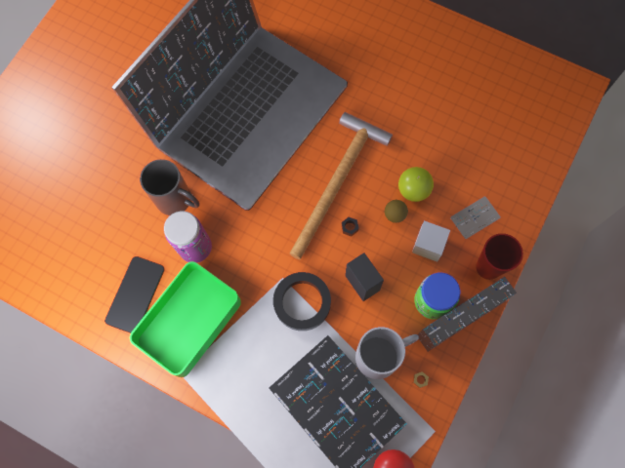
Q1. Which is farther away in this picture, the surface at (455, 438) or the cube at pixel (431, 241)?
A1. surface at (455, 438)

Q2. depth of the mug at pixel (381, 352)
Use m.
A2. 1.27

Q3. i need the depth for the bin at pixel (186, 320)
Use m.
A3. 1.30

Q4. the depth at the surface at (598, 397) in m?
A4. 1.36

